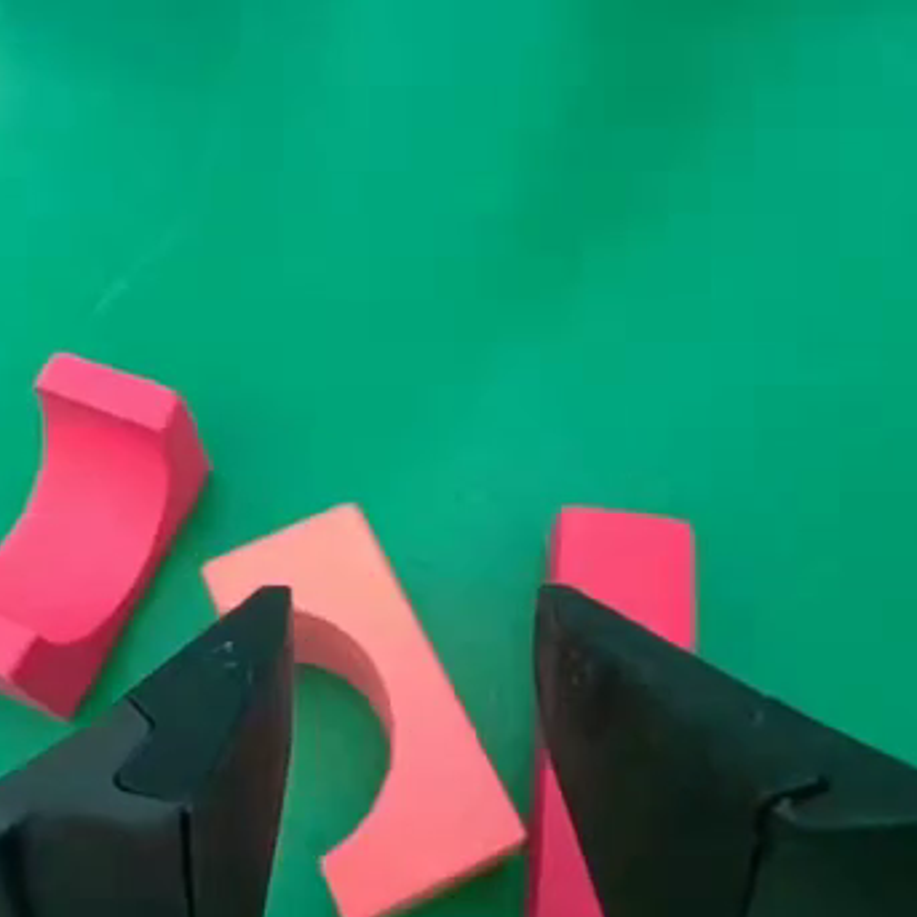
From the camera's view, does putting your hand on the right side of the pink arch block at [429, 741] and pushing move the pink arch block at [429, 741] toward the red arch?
yes
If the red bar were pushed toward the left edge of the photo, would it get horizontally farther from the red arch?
no
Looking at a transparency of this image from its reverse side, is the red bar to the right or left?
left
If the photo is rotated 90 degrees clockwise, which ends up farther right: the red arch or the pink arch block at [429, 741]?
the red arch
